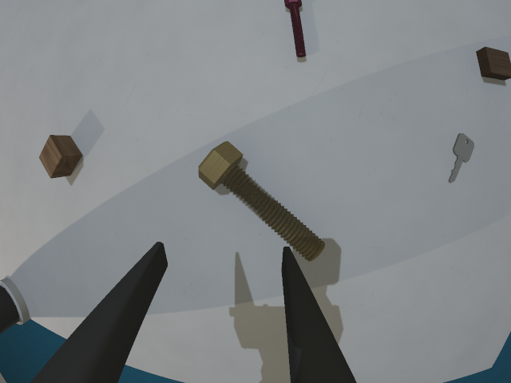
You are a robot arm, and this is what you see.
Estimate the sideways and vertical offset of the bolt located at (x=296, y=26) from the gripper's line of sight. right: 4.3 cm and up: 11.7 cm
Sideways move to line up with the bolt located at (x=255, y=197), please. right: 1.2 cm
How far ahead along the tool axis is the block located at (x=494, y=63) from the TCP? approximately 9.9 cm
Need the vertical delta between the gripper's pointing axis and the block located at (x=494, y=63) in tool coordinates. up: 11.7 cm
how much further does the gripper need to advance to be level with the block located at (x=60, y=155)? approximately 10.6 cm
